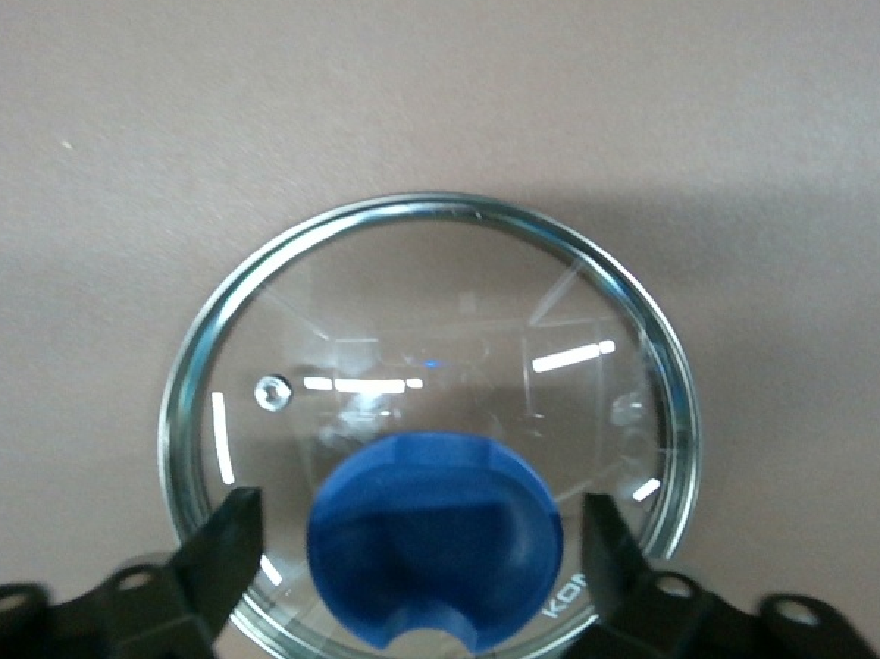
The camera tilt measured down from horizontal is 80°.
